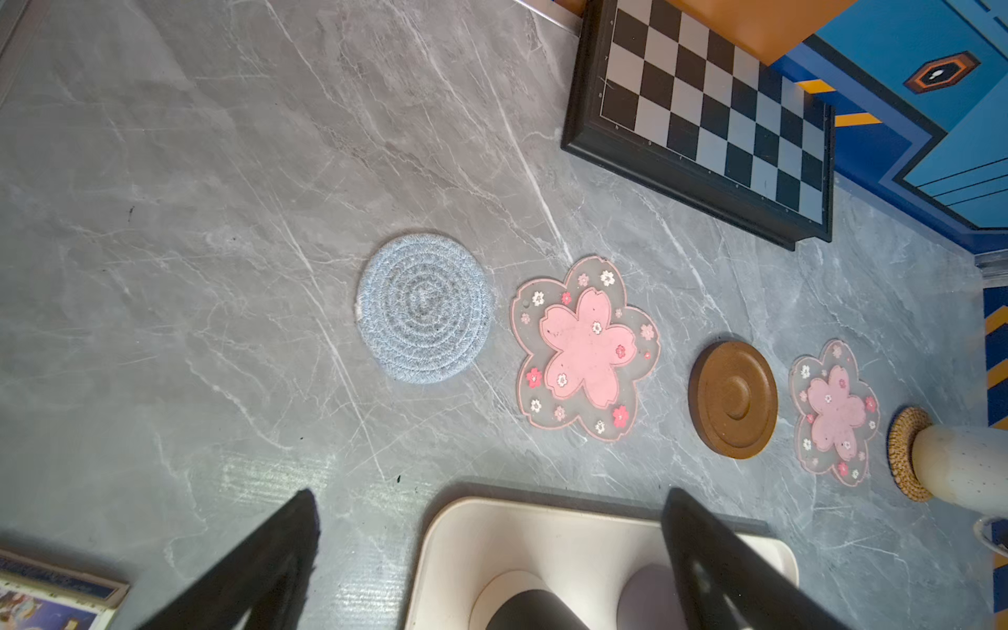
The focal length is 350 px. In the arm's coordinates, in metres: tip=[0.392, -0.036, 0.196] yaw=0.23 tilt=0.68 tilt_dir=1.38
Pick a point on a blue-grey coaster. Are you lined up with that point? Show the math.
Blue-grey coaster: pixel (426, 308)
Going straight down, the gripper lands at: (411, 417)
Error right in the picture ≈ 0.009 m
Error up in the picture ≈ 0.076 m
Picture right, in the arm's axes = (cos(yaw), sin(yaw)) = (cos(0.23), sin(0.23)) = (0.974, 0.228)
Picture up, in the arm's axes = (-sin(yaw), cos(yaw)) = (-0.228, 0.974)
Move = error right × picture right + error up × picture up = 0.009 × (0.974, 0.228) + 0.076 × (-0.228, 0.974) = (-0.009, 0.076) m
Target = tip + move = (0.392, -0.036) + (-0.009, 0.076) = (0.383, 0.040) m
Length of the move = √((-0.009)² + 0.076²) = 0.077 m
Lined up (within 0.02 m)? 0.077 ≥ 0.02, so no
